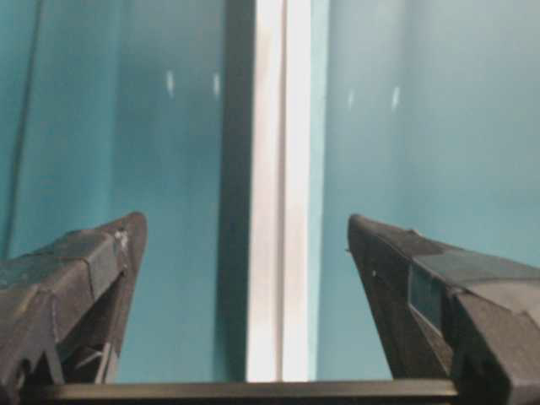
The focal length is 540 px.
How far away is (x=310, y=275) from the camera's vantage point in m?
0.322

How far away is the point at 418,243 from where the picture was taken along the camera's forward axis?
116mm

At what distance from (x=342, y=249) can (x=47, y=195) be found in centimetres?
18.1

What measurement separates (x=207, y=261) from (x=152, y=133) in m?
0.087

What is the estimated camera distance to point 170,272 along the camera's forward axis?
0.320 meters

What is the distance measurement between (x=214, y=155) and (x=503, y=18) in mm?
214

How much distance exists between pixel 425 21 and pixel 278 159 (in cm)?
13.7

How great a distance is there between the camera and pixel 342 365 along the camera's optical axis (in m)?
0.310

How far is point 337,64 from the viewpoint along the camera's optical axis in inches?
13.68

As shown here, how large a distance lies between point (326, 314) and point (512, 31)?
224 mm

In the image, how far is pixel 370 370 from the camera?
0.309m

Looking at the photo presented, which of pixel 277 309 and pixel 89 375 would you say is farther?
pixel 277 309

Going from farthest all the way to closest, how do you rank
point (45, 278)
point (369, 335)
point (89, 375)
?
1. point (369, 335)
2. point (89, 375)
3. point (45, 278)

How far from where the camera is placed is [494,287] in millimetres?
87

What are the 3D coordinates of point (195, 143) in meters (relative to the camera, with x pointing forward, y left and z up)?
(0.336, 0.041, 0.035)

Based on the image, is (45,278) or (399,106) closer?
(45,278)

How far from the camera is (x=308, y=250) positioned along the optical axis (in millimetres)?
325

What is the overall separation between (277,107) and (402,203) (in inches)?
3.85

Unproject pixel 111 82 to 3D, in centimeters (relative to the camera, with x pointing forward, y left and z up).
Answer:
(34.2, 9.5, 7.4)

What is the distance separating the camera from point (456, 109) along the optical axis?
1.124ft

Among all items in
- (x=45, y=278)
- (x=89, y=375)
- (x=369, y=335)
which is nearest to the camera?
(x=45, y=278)

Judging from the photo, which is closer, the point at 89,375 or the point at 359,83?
the point at 89,375

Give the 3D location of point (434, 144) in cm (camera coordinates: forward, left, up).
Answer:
(33.8, -11.0, 3.4)
